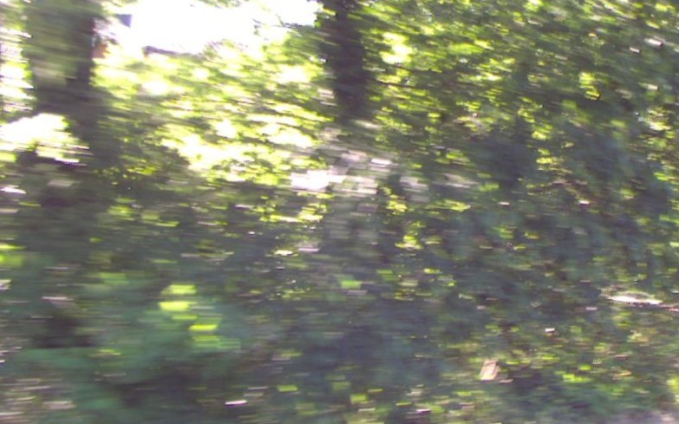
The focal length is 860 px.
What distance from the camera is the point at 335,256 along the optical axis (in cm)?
475

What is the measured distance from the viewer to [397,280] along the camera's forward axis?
5488 mm

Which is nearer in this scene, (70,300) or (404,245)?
(70,300)

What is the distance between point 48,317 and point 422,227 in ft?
7.21

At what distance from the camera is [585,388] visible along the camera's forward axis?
686 centimetres

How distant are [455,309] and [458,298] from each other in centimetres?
12

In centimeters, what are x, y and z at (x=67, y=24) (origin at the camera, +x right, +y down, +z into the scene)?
(-114, -75, 371)

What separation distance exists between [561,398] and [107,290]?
392 centimetres

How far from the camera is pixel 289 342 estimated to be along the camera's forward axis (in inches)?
182

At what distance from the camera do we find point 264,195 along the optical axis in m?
5.82

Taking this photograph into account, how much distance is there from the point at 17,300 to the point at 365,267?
5.85 ft

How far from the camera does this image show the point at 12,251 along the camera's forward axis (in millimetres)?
4201

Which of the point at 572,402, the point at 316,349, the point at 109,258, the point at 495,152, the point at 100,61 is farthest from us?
the point at 572,402

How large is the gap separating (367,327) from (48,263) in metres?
1.71

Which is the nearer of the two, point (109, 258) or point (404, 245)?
point (109, 258)

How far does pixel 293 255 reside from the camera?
470 centimetres

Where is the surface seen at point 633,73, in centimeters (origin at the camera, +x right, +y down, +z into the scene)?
(198, -89, 580)

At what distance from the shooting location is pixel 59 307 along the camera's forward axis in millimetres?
4750

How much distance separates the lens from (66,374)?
4425 millimetres

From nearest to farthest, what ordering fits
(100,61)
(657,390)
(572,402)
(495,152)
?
(495,152)
(100,61)
(572,402)
(657,390)

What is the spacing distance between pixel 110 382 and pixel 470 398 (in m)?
3.15

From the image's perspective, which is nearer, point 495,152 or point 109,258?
point 109,258

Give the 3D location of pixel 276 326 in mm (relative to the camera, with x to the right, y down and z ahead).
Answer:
(-351, 609, 4713)
